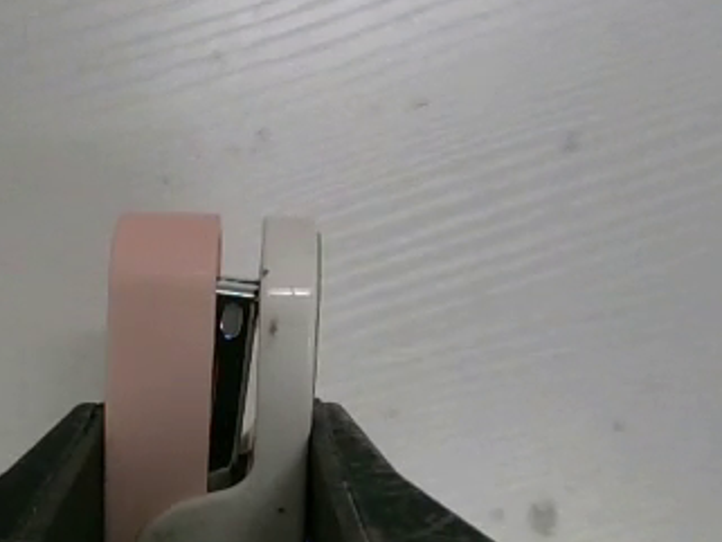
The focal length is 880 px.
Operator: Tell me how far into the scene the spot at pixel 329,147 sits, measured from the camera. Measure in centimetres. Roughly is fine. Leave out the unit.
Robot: 19
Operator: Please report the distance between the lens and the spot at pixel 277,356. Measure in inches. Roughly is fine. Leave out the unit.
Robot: 5
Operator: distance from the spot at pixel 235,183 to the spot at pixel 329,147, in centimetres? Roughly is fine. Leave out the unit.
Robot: 2
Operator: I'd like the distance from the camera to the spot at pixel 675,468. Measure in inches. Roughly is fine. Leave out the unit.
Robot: 8
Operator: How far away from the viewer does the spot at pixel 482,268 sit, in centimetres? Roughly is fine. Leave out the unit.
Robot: 20
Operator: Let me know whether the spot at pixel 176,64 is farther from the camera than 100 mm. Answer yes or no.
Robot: Yes.
